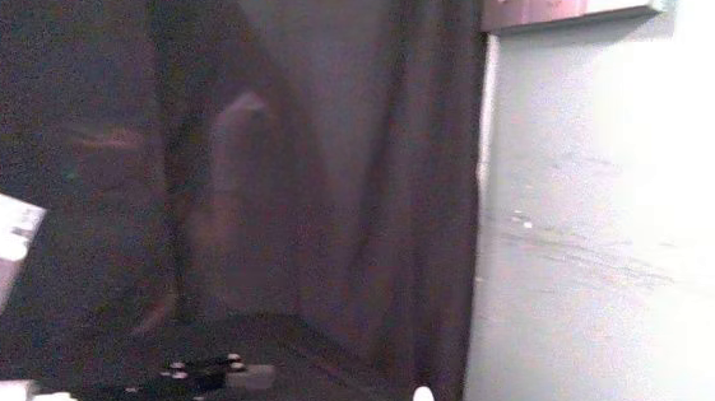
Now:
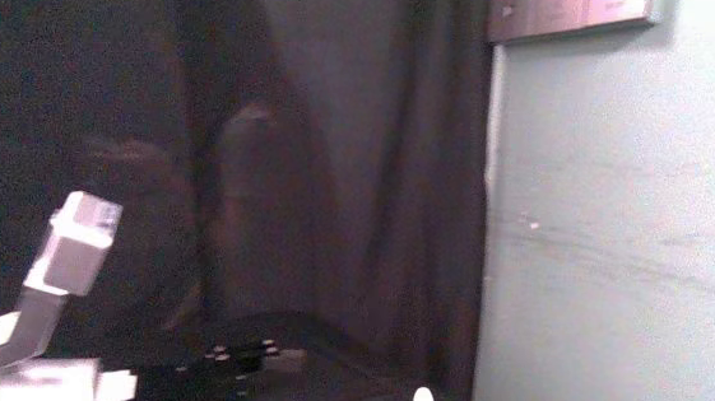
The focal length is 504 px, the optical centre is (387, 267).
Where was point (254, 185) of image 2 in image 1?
[233, 179]
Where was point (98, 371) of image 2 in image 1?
[31, 394]
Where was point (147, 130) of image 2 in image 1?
[116, 120]
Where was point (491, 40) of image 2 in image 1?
[484, 28]
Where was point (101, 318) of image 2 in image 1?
[69, 320]
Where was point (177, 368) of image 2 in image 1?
[127, 389]
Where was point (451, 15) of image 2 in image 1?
[443, 2]
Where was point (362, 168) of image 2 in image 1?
[348, 163]
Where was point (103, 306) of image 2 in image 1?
[71, 306]
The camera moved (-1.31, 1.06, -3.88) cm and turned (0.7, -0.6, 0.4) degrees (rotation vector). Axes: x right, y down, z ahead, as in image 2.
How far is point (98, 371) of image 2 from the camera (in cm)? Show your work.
Match in image 1: (31, 394)
Lens distortion: small
With the camera's turn undone = (31, 394) rotated by (-0.7, 0.6, -0.4) degrees = (39, 402)
Disparity in x = 39 - 98 = -59 px
Pixels from centre = 39 - 387 = -348 px
Depth = (focal length * move right - pixels from centre * move ahead) / disparity = (504 * (-1.31) - (-348) * (-3.88)) / (-59) = (-660.24 - 1350.24) / (-59) = -2010.48 / (-59) = 34.1 cm
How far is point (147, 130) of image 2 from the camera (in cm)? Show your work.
Match in image 1: (116, 120)
Lens distortion: small
With the camera's turn undone = (116, 120) rotated by (-0.7, 0.6, -0.4) degrees = (123, 129)
Disparity in x = 123 - 147 = -24 px
Pixels from centre = 123 - 387 = -264 px
Depth = (focal length * move right - pixels from centre * move ahead) / disparity = (504 * (-1.31) - (-264) * (-3.88)) / (-24) = (-660.24 - 1024.32) / (-24) = -1684.56 / (-24) = 70.2 cm
